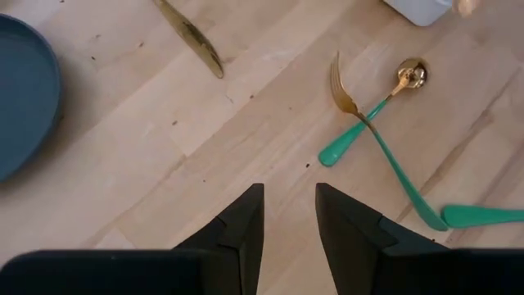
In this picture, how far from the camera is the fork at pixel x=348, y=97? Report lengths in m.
roughly 0.279 meters
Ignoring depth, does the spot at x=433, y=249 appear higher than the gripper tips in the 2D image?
no
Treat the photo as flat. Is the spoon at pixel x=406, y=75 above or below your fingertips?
above
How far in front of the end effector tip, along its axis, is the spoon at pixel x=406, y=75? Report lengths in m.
roughly 0.200 meters
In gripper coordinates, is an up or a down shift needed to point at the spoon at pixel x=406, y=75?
up
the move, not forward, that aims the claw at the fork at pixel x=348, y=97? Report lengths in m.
right 0.078 meters, up 0.013 meters
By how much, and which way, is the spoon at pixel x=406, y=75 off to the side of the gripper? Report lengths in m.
right 0.144 meters
